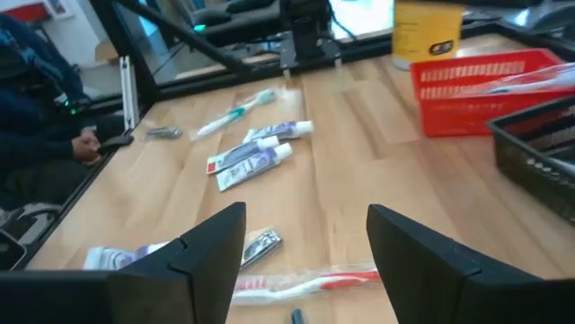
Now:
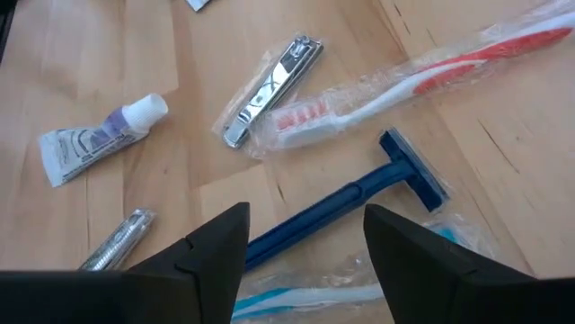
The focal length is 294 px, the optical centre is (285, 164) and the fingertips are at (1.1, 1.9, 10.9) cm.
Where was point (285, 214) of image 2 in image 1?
out of view
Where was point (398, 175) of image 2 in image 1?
out of view
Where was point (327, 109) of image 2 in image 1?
[266, 284]
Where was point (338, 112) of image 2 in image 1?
[272, 289]
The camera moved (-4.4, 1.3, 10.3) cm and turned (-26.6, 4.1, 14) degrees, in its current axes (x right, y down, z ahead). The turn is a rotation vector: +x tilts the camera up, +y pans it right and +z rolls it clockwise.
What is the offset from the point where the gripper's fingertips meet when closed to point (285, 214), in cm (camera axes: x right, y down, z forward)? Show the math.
Match in image 1: out of view, so can't triangulate
Depth ≈ 14.4 cm
Right of the camera = (x - centre x) · depth / focal length = (285 - 285) · 14.4 / 294 = 0.0 cm
Down from the camera = (y - centre y) · depth / focal length = (214 - 164) · 14.4 / 294 = 2.4 cm
From the fingertips = (right, down, depth) - fingertips = (0.0, 2.4, 14.4) - (1.1, 1.9, 10.9) = (-1.1, 0.5, 3.5) cm
Is that point where the fingertips would close? no
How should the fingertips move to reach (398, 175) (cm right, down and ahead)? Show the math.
Match in image 1: out of view, so can't triangulate
Depth ≈ 12.3 cm
Right of the camera = (x - centre x) · depth / focal length = (398 - 285) · 12.3 / 294 = 4.7 cm
Down from the camera = (y - centre y) · depth / focal length = (175 - 164) · 12.3 / 294 = 0.5 cm
From the fingertips = (right, down, depth) - fingertips = (4.7, 0.5, 12.3) - (1.1, 1.9, 10.9) = (3.6, -1.4, 1.4) cm
Is that point where the fingertips would close? no
